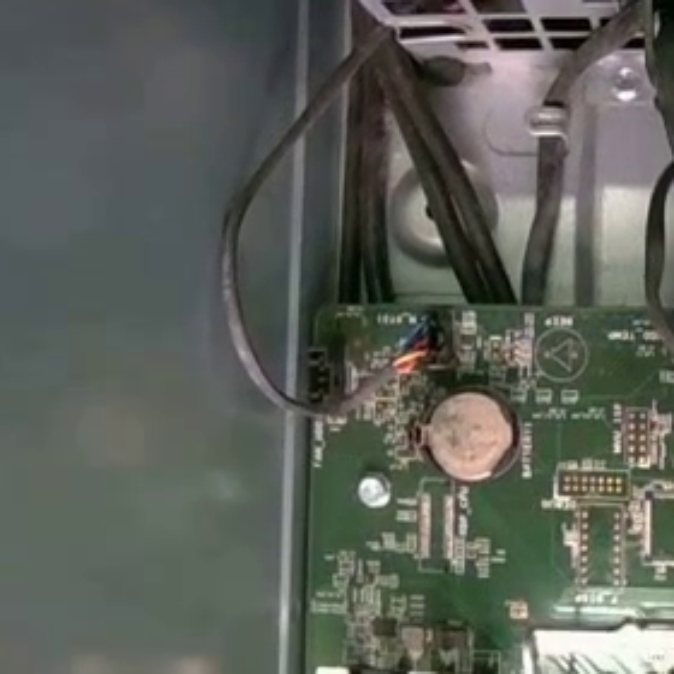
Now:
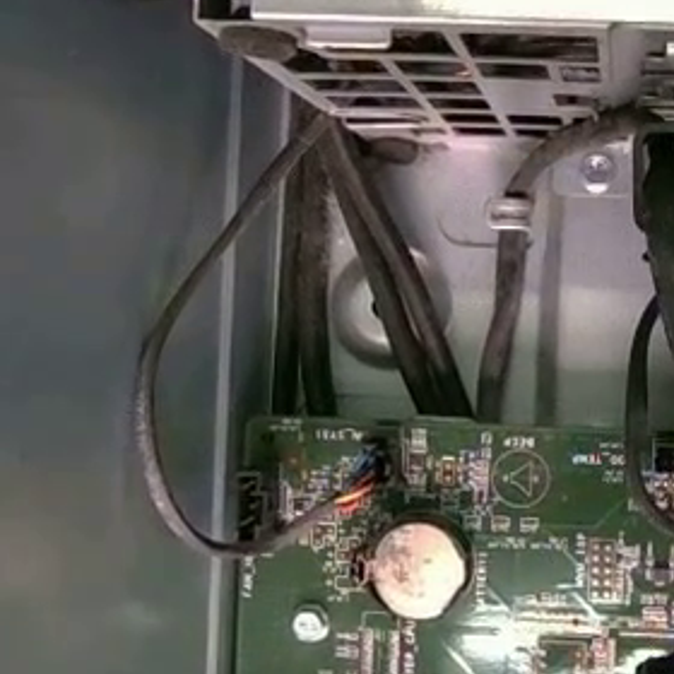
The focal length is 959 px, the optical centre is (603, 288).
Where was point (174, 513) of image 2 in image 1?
[253, 362]
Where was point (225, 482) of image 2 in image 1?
[297, 356]
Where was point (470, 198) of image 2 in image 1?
[512, 111]
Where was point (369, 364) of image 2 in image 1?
[424, 264]
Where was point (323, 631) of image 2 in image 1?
[386, 497]
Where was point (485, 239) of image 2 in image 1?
[526, 149]
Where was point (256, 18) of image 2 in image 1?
out of view
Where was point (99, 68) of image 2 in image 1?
out of view
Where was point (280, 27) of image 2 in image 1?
out of view
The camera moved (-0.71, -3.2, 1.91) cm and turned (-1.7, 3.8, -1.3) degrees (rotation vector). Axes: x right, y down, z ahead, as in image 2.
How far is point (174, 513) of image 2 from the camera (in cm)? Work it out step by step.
In image 1: (253, 362)
Lens distortion: small
Corrected for the turn = (253, 362) rotated by (1.7, -3.8, 1.3) degrees = (178, 326)
Parallax in y = 326 - 513 = -187 px
Pixels from centre = 326 - 288 = 38 px
Depth = (focal length * move down - pixels from centre * move ahead) / parallax = (959 * (-3.2) - 38 * 1.91) / (-187) = (-3068.8 - 72.58) / (-187) = -3141.38 / (-187) = 16.8 cm
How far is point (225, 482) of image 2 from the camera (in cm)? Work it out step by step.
In image 1: (297, 356)
Lens distortion: small
Corrected for the turn = (297, 356) rotated by (1.7, -3.8, 1.3) degrees = (225, 321)
Parallax in y = 321 - 482 = -161 px
Pixels from centre = 321 - 288 = 33 px
Depth = (focal length * move down - pixels from centre * move ahead) / parallax = (959 * (-3.2) - 33 * 1.91) / (-161) = (-3068.8 - 63.03) / (-161) = -3131.83 / (-161) = 19.5 cm
